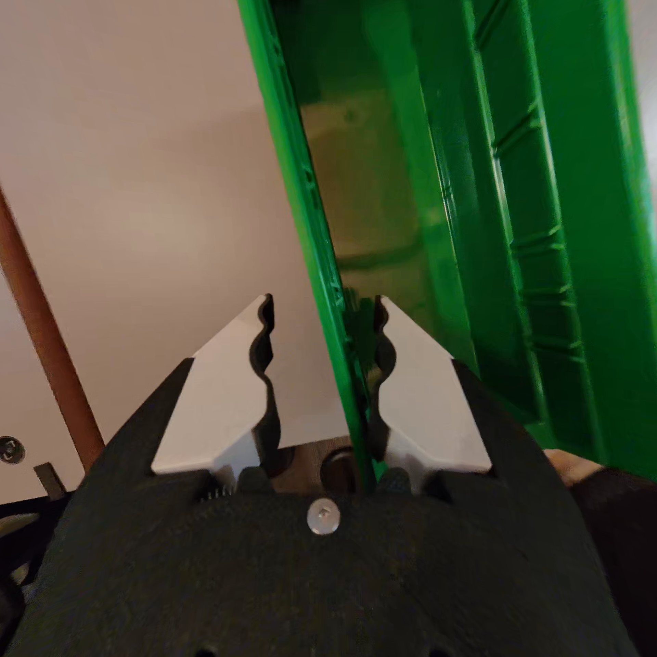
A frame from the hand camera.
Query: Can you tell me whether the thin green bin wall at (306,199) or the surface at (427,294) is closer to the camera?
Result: The thin green bin wall at (306,199)
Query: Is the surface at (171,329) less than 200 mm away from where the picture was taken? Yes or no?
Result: No
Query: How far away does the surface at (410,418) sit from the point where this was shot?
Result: 7.3 cm
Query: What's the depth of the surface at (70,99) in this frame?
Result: 25.3 cm
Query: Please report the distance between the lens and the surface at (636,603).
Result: 29.6 cm
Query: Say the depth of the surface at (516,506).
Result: 5.5 cm
